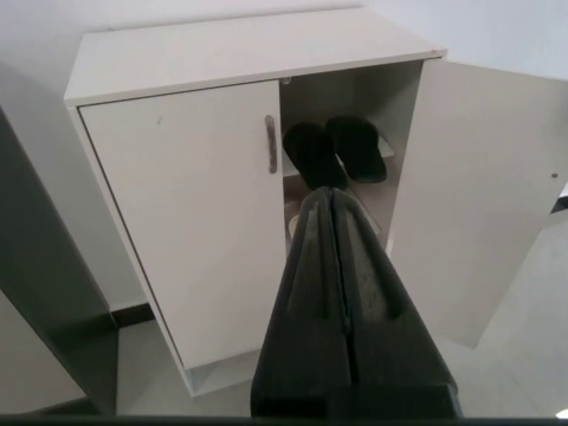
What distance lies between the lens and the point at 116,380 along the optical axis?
3.163 feet

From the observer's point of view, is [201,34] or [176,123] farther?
[201,34]

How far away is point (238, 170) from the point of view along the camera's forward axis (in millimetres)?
558

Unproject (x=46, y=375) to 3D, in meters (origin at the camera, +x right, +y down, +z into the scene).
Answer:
(-0.429, 0.295, 0.721)

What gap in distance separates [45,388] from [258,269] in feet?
1.51

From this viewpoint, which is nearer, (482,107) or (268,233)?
(482,107)

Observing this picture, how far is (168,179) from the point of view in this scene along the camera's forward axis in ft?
1.75

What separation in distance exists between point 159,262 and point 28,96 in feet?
1.19

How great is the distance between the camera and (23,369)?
694 mm

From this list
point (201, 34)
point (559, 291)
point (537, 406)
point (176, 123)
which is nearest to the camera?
point (176, 123)

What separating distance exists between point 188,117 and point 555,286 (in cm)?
120.1

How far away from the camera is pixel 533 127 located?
1.699ft

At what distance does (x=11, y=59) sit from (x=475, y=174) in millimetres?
746

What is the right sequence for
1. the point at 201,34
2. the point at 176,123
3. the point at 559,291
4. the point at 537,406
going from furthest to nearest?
the point at 559,291
the point at 537,406
the point at 201,34
the point at 176,123

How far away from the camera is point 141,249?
0.59 meters

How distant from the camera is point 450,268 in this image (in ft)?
2.38

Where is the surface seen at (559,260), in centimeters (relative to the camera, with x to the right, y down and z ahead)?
(87.9, 15.3, 122.1)

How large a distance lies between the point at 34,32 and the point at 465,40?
0.83m

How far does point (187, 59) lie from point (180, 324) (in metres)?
0.47

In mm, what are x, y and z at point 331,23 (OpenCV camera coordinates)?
(78, -309, 640)

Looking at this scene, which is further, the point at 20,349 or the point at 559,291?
the point at 559,291

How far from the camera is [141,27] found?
653 mm

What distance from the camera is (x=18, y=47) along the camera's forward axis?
0.63m
